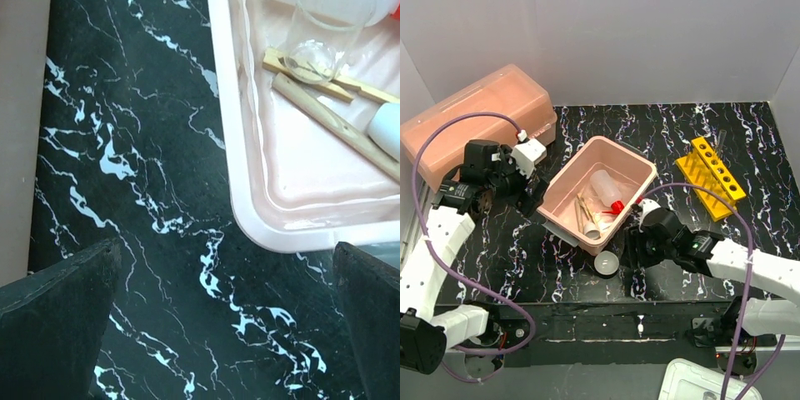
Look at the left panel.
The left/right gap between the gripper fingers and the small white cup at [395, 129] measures 13.6cm right.
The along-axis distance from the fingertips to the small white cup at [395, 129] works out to 15.1cm.
